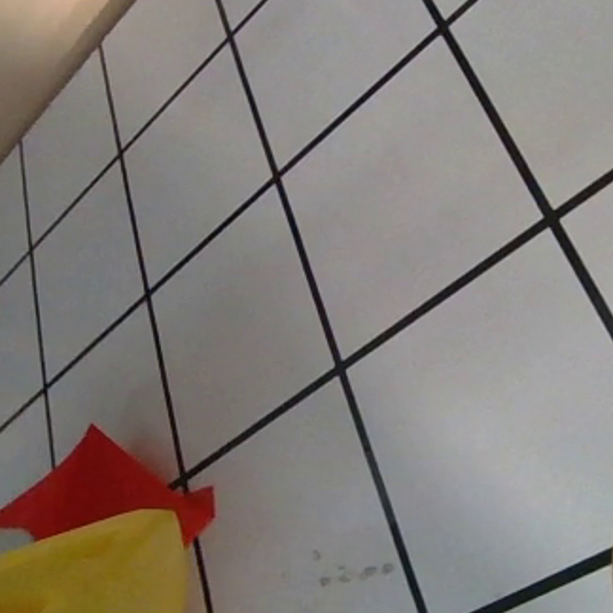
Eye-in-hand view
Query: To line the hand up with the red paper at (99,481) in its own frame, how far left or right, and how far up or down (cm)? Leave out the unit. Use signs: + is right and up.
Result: -13.3, -17.1
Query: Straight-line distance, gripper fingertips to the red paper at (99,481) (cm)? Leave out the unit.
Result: 29.5
